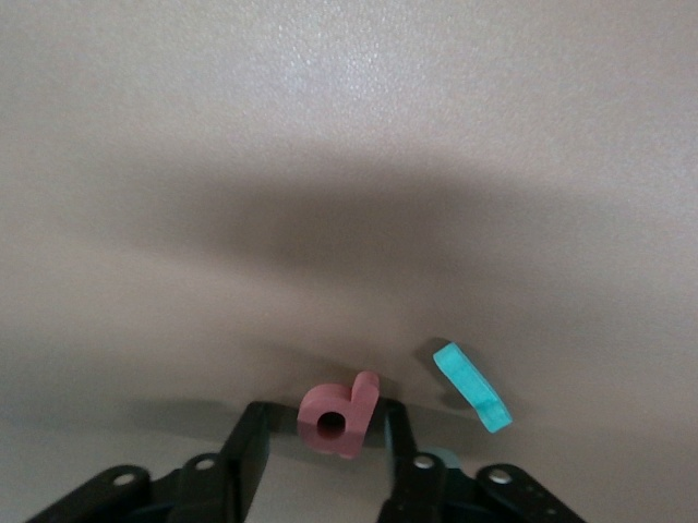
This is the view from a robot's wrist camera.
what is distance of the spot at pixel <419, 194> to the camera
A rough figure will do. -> 131 mm
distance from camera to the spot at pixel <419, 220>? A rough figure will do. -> 134 mm
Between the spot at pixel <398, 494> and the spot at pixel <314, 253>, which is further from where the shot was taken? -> the spot at pixel <314, 253>
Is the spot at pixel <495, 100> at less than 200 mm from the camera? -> yes
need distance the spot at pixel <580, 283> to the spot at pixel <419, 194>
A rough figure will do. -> 63 mm
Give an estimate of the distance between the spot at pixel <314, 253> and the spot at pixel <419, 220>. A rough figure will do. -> 35 mm
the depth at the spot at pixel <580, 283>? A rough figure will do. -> 140 mm
